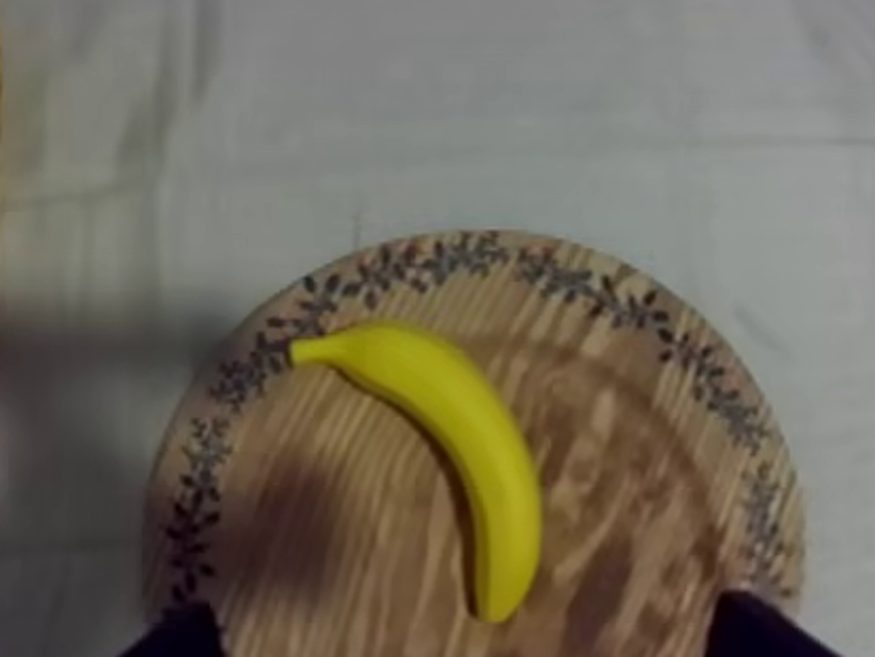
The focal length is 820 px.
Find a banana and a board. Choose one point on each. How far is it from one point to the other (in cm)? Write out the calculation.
Banana: at (456, 446), depth: about 38.7 cm
Board: at (647, 586), depth: about 40.2 cm
Difference across the image: about 12.4 cm
Depth difference = 40.2 - 38.7 = 1.5 cm
Distance = sqrt(difference across the image^2 + depth difference^2) = sqrt(12.4^2 + 1.5^2) = 12.5 cm
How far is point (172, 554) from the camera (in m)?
0.374
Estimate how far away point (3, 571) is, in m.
0.367
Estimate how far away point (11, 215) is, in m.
0.390
